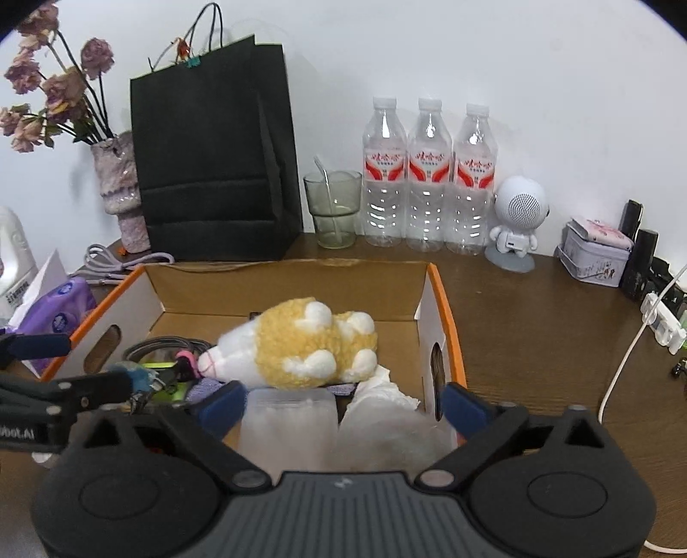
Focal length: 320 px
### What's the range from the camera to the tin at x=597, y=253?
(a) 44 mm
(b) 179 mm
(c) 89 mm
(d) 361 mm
d

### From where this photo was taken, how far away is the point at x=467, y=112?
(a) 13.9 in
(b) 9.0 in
a

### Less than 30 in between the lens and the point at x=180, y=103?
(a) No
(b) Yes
b

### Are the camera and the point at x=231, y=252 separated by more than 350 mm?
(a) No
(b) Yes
b

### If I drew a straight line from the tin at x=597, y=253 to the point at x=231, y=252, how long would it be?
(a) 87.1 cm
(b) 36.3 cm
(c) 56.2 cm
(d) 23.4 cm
c

